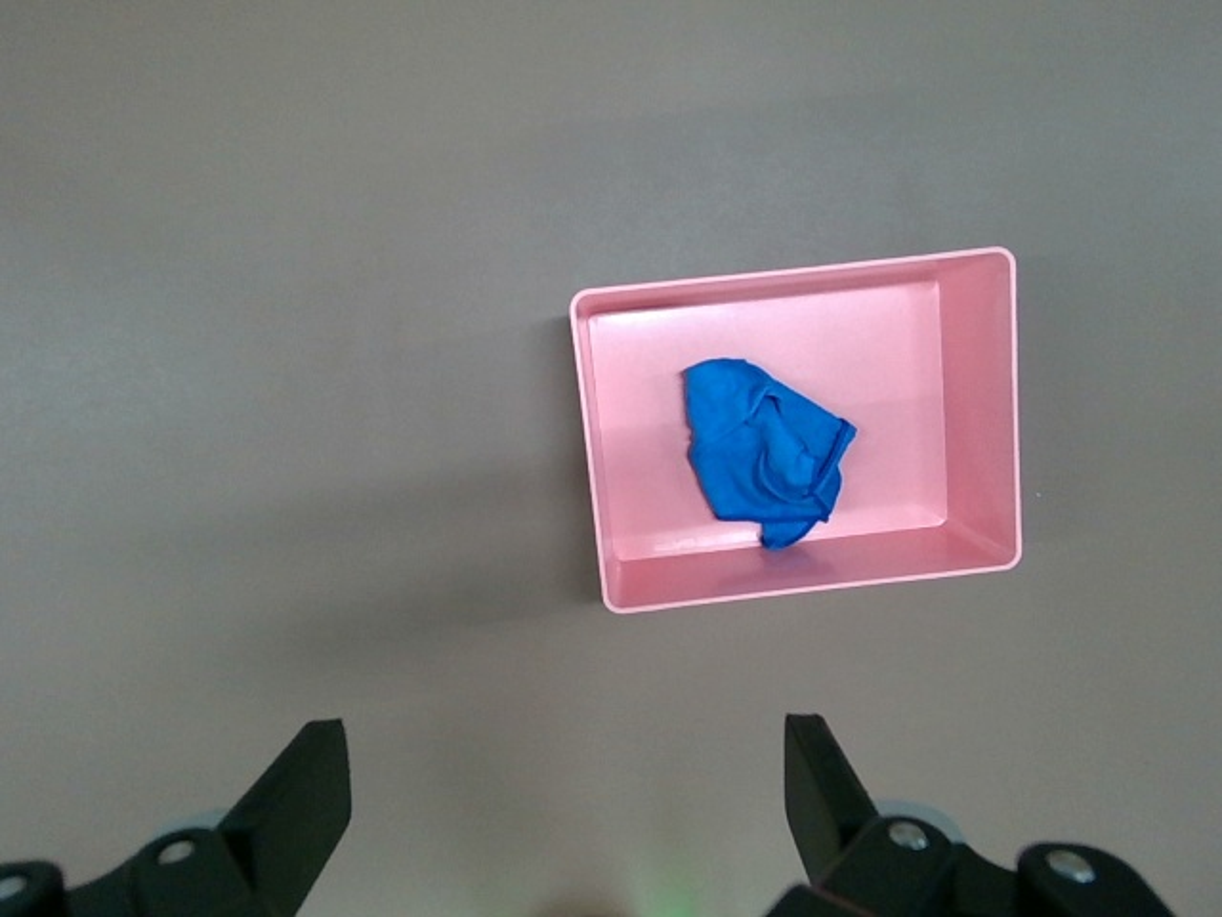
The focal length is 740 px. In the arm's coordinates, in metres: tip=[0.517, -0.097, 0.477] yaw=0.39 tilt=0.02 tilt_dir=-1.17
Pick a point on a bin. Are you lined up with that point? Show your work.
Bin: at (592, 478)
Where the gripper would land: (596, 463)
Gap right in the picture ≈ -0.002 m
Gap up in the picture ≈ -0.009 m
Picture right, in the arm's axes = (cos(yaw), sin(yaw)) = (cos(0.39), sin(0.39)) = (0.925, 0.380)
Picture up, in the arm's axes = (-sin(yaw), cos(yaw)) = (-0.380, 0.925)
Move = gap right * picture right + gap up * picture up = -0.002 * (0.925, 0.380) + (-0.009) * (-0.380, 0.925) = (0.002, -0.009) m
Target = tip + move = (0.517, -0.097) + (0.002, -0.009) = (0.519, -0.106) m
Distance to move = sqrt(0.002^2 + (-0.009)^2) = 0.009 m
Lined up (within 0.02 m)? 0.009 < 0.02, so yes
